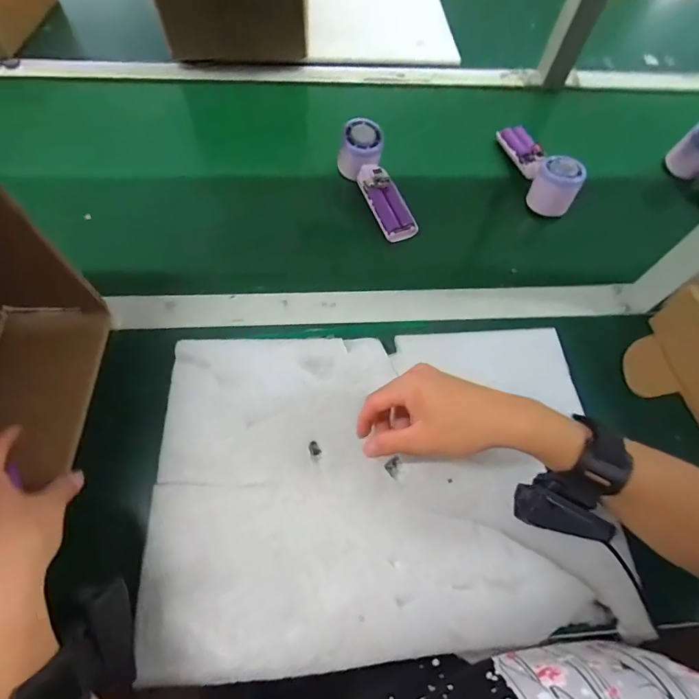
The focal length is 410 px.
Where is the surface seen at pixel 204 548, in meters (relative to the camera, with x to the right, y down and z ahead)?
(-0.120, 0.166, 0.343)

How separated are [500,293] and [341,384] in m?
0.23

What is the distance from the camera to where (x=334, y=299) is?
1.533 ft

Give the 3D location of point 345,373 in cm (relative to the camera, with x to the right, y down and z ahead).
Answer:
(-0.4, 2.5, 41.5)

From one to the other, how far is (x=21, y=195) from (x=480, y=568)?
63.0 centimetres

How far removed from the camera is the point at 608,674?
0.774ft

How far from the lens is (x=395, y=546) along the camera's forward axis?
34.6 centimetres

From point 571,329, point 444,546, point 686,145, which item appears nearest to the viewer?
point 444,546

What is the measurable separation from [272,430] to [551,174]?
1.466 feet

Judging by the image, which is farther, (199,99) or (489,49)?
(489,49)

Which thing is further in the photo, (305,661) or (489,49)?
(489,49)

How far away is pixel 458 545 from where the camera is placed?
34.4 cm

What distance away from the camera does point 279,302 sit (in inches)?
18.15

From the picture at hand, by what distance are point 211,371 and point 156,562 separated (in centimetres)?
16.8

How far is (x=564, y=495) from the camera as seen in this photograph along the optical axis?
31.4 cm

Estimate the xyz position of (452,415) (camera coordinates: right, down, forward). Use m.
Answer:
(0.080, 0.051, 0.321)

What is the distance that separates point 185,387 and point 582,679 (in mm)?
367

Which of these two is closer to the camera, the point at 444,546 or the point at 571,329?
the point at 444,546

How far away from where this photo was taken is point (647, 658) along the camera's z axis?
24.4cm

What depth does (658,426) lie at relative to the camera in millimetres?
411

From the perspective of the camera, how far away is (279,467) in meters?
0.38

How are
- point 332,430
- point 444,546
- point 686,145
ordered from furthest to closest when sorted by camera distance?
point 686,145
point 332,430
point 444,546
